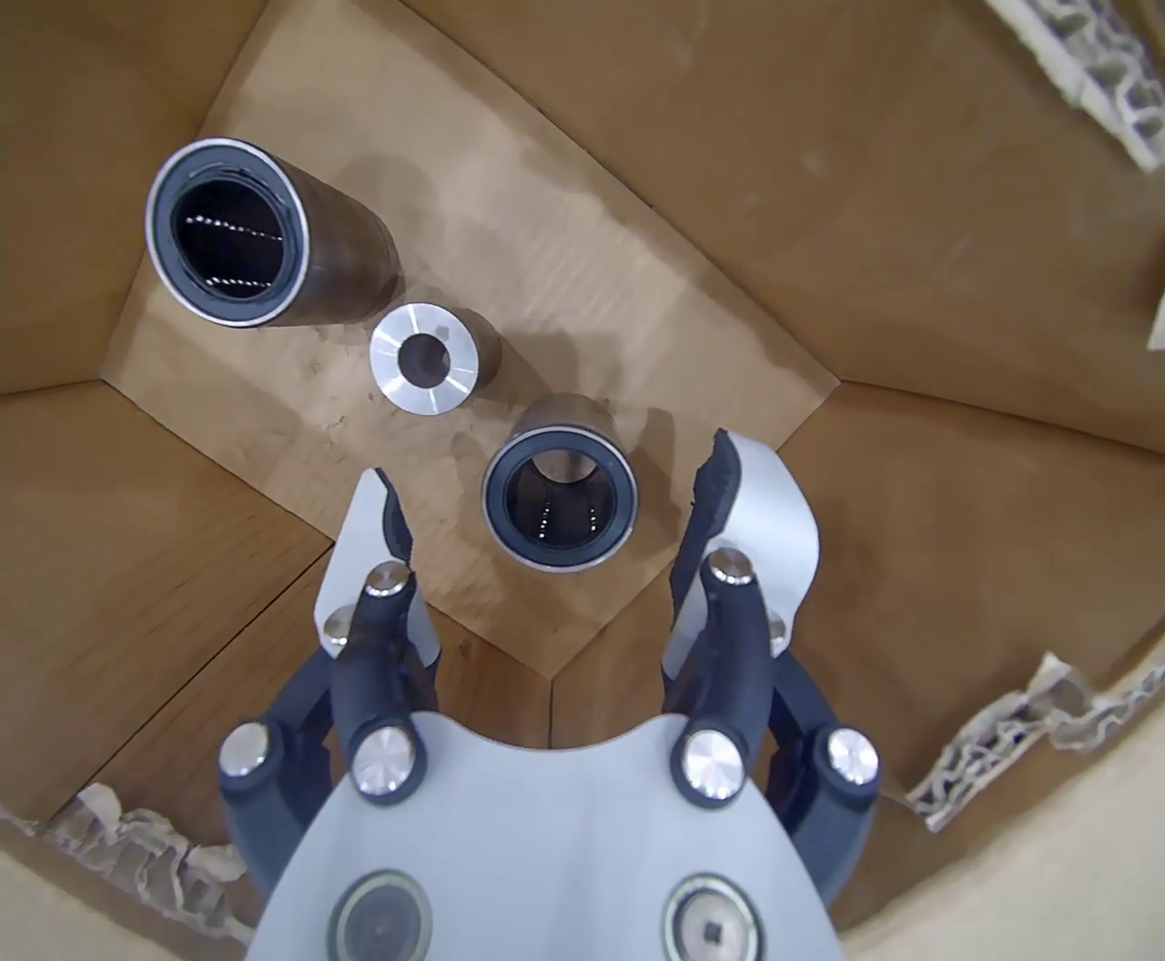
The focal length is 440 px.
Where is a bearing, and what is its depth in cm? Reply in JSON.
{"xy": [561, 541], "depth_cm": 14.6}
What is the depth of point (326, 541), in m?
0.221
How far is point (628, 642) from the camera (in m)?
0.209
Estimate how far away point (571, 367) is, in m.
0.195
